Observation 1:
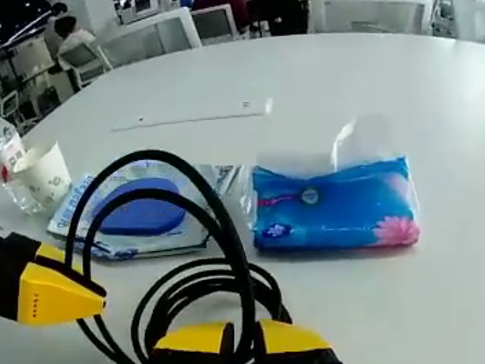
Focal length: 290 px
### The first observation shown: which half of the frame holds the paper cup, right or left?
Left.

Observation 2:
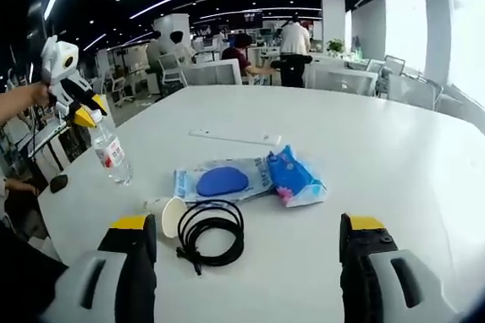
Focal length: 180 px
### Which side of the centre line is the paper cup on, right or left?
Left.

